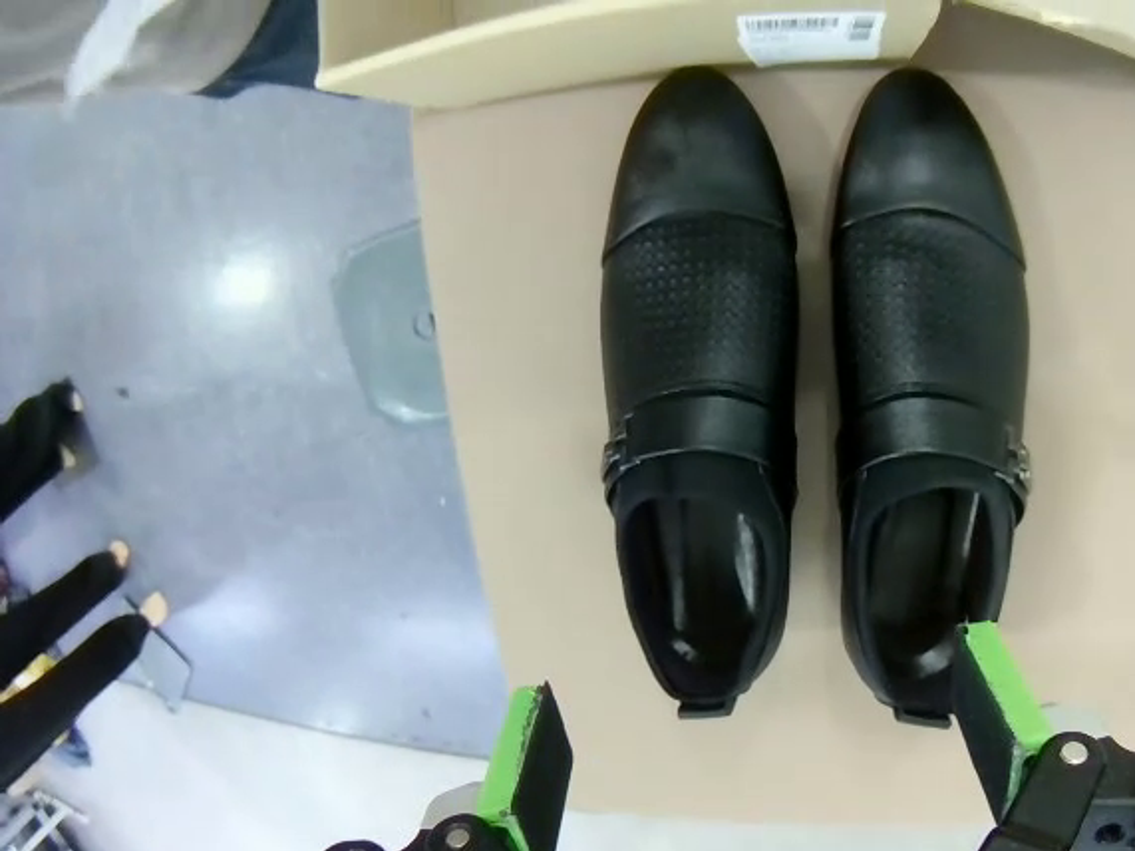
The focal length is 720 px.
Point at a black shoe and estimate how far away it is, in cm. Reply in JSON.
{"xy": [700, 299], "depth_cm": 27.1}
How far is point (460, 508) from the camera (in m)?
1.492
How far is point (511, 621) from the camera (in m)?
0.422
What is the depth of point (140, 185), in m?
1.364
